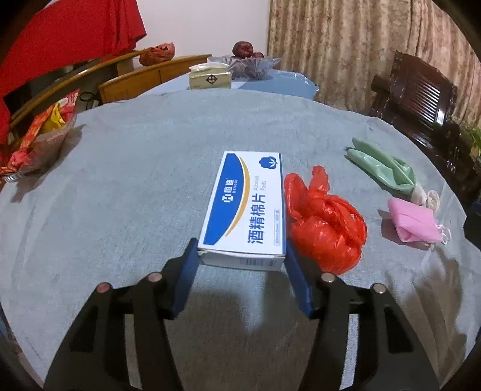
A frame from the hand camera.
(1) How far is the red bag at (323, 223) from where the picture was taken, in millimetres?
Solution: Roughly 114 mm
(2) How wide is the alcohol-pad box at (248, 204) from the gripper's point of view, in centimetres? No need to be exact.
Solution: Roughly 5 cm
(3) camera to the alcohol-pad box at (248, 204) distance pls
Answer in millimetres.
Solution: Roughly 131 mm
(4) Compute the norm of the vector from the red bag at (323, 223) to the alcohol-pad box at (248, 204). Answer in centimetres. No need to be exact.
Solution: Roughly 5 cm
